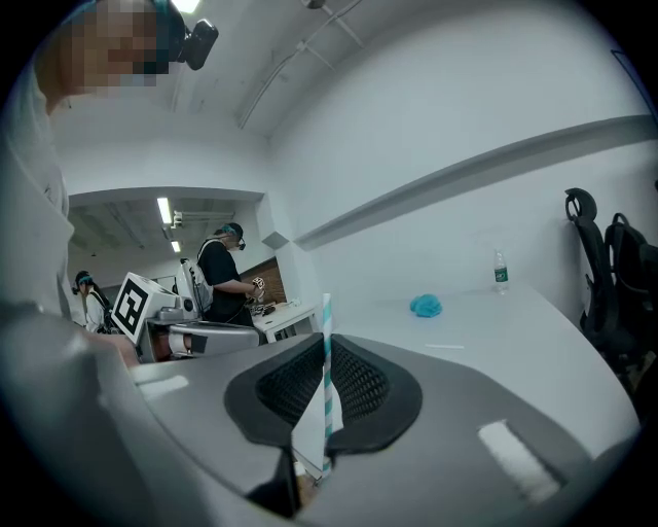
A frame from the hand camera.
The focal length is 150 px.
Q: Estimate the distance between the camera and the white strip at [439, 346]. In m, please. Roughly is fine.
A: about 0.4 meters
Q: Depth of the spot at pixel [400, 326] from the viewer (m)? Roughly is fine.
A: about 0.6 meters
Q: If you measured straight from the spot at pixel [449, 290] to the white strip at [439, 346] with a ruler, what would you get (m)? Roughly is fine.
A: about 0.7 meters
